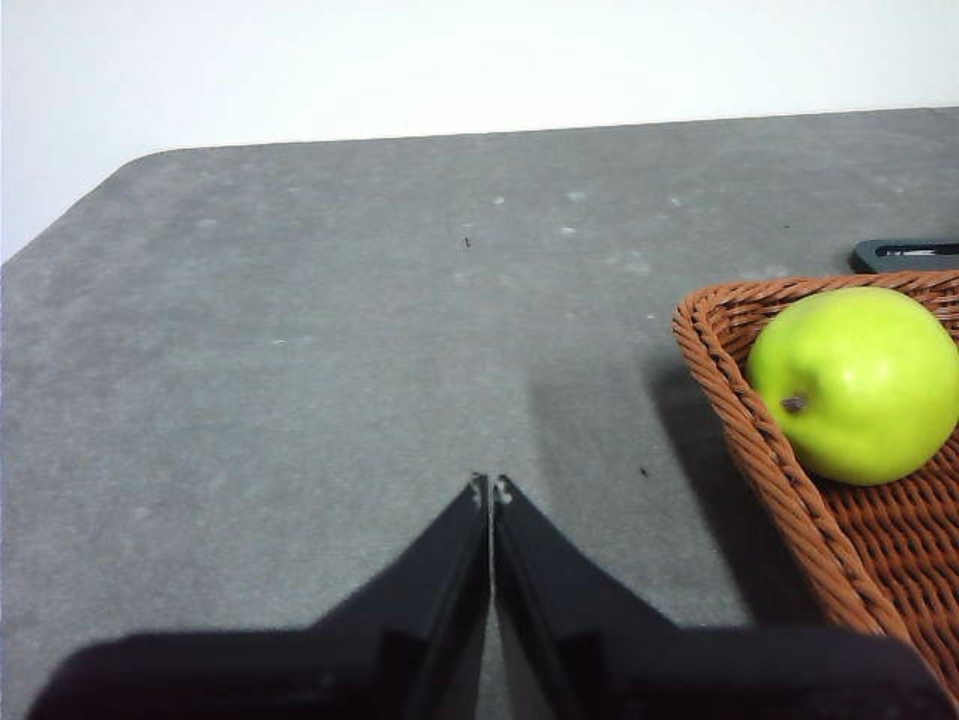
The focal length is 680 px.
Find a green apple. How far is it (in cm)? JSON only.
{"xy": [854, 383], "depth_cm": 22.8}
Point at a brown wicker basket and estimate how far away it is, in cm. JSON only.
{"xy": [749, 435], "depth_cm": 21.7}
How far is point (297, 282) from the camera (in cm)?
45.6
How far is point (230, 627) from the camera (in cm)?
24.0
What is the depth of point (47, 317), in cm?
42.9
